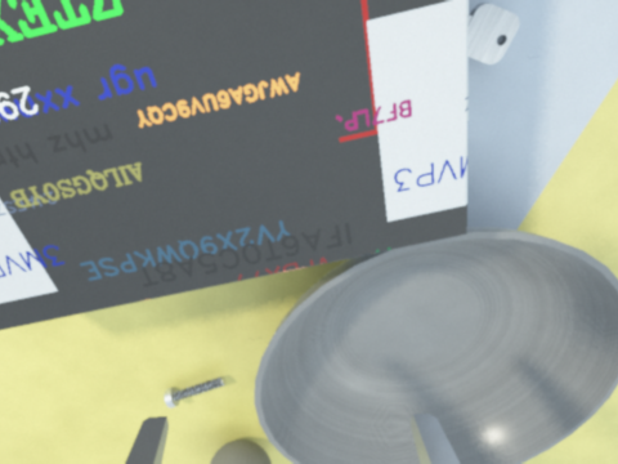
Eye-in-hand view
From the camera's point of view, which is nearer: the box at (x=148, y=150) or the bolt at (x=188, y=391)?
The box.
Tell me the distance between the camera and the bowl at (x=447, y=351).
273 mm.
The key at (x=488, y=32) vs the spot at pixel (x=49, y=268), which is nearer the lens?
The spot at pixel (x=49, y=268).
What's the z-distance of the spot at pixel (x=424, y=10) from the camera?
106 mm.
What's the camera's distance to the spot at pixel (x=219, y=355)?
262 mm.
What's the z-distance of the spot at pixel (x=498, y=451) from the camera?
269 mm.
